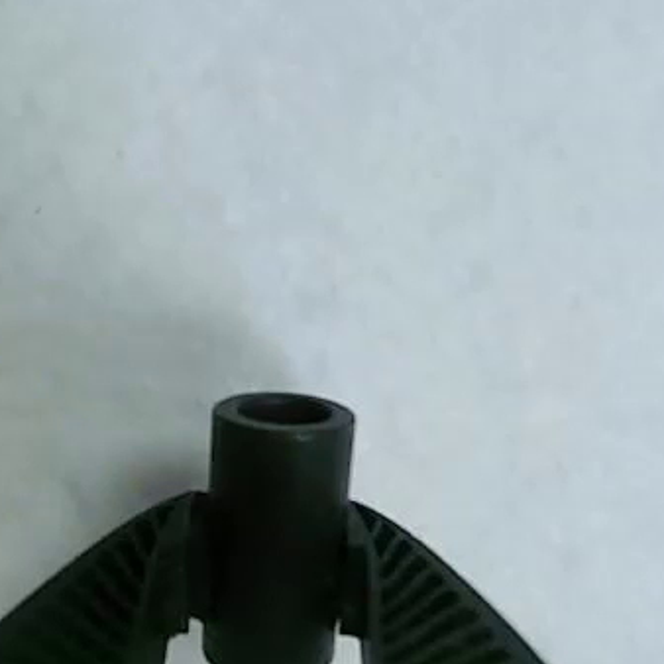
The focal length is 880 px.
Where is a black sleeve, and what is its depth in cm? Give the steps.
Pixel: (279, 527)
Edges: (210, 534), (346, 544)
Size in the image = sqrt((346 - 210)^2 + (544 - 534)^2) = 136 px
Physical size: about 1.9 cm
Depth = focal length * physical size / size in the image = 880 * 1.9 / 136 = 12.3 cm
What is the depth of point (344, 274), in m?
0.145
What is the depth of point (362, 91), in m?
0.144
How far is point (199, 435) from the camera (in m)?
0.146
